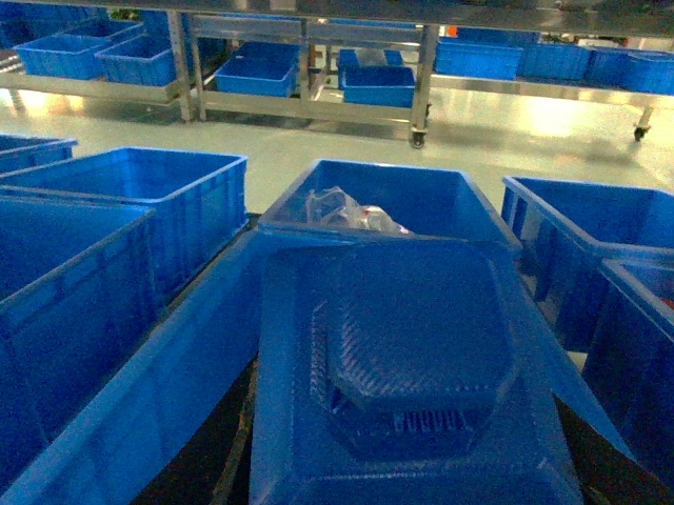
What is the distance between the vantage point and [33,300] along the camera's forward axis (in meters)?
0.382

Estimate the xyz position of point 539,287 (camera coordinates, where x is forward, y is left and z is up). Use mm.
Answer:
(727, -331, -47)

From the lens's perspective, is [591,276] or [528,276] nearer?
[591,276]

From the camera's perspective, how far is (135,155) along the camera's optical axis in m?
1.013

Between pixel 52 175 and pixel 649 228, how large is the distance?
48.72 inches

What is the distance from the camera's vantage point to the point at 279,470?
57mm

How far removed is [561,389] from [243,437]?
0.982ft

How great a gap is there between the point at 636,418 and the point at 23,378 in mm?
594

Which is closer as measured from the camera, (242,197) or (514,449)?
(514,449)

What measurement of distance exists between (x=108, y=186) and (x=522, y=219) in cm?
89.6

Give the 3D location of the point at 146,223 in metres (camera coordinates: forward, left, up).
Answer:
(0.566, 0.268, 0.050)

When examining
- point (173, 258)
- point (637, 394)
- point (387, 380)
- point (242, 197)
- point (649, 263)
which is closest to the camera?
point (387, 380)

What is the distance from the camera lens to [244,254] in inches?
19.31

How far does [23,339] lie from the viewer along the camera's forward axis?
1.230ft

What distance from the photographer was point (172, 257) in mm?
682

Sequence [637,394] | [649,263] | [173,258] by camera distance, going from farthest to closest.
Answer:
1. [173,258]
2. [649,263]
3. [637,394]

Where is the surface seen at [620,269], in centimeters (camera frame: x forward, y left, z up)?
(49.7, -32.3, -1.1)

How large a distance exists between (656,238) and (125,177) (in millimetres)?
1208

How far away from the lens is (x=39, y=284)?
15.29 inches

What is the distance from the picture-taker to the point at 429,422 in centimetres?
6.0

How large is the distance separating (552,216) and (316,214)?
39.8cm

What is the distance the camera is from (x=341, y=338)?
64 millimetres

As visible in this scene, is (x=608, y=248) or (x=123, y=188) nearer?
(x=608, y=248)
